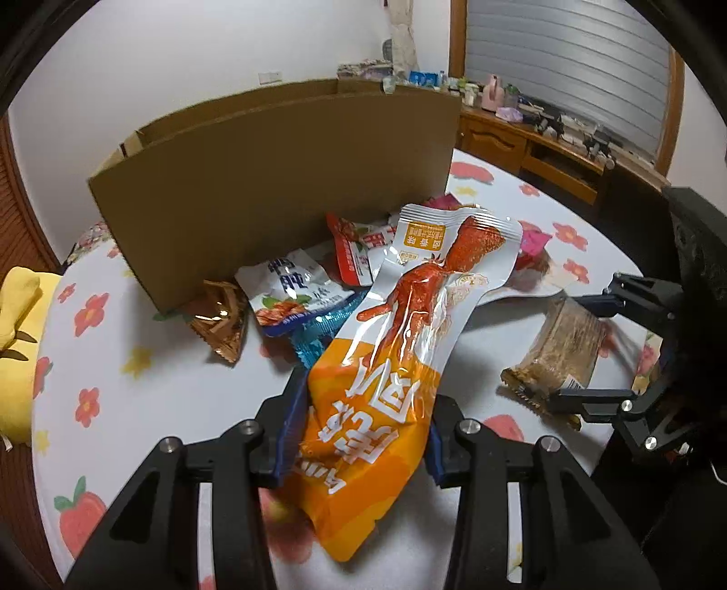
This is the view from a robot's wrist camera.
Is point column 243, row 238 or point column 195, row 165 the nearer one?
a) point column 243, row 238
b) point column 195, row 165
b)
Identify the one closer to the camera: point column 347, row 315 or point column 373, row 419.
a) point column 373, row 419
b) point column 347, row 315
a)
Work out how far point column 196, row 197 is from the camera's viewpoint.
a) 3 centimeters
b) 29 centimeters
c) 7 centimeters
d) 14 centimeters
d)
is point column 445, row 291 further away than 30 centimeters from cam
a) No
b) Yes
a)
